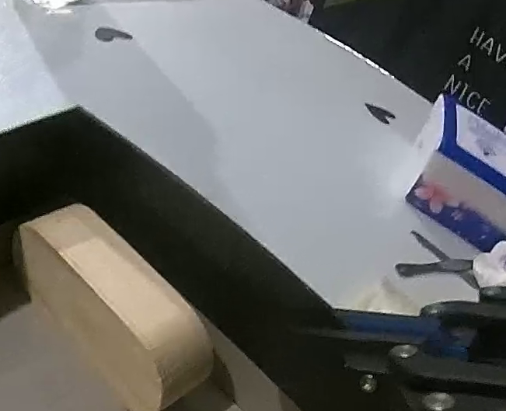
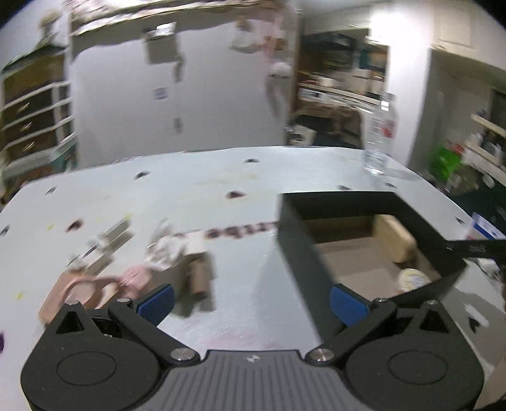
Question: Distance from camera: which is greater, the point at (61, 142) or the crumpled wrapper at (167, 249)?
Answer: the point at (61, 142)

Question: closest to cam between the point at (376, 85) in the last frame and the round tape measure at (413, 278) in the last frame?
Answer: the round tape measure at (413, 278) in the last frame

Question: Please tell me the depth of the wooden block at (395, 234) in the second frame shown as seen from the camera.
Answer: around 0.286 m

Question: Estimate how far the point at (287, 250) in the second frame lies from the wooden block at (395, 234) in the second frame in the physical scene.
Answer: around 0.159 m

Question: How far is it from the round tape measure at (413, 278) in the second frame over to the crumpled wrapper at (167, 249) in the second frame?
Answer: around 0.289 m

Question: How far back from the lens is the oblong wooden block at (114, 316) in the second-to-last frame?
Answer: around 0.177 m

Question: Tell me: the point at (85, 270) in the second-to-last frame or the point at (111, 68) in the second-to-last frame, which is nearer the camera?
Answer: the point at (85, 270) in the second-to-last frame

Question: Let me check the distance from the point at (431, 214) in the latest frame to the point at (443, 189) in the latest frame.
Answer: around 1.518 m

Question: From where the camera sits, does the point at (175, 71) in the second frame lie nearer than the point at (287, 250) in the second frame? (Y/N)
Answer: N

